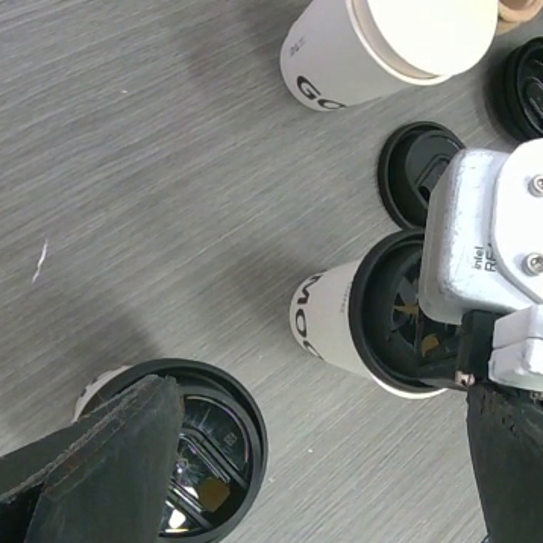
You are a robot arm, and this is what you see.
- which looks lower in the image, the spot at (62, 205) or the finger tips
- The finger tips.
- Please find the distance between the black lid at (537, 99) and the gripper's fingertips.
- 437 mm.
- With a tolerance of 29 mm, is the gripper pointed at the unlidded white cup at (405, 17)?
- No.
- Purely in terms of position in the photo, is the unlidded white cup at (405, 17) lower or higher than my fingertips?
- Higher.
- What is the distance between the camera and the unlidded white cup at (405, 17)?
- 300 mm.
